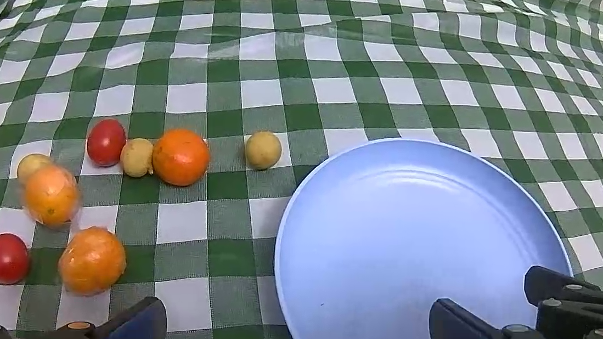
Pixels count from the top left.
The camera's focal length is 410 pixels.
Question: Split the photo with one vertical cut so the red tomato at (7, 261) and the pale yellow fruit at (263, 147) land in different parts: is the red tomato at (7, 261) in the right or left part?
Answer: Left

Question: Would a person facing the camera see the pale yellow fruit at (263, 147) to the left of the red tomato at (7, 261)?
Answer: Yes

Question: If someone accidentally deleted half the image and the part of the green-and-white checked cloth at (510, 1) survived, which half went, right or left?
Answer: Left

